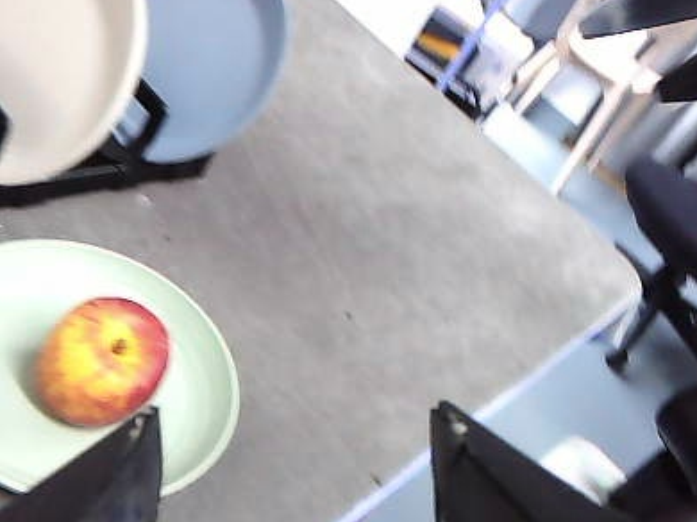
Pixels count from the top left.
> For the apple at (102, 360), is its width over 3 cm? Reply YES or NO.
YES
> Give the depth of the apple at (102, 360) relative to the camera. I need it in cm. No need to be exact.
44 cm
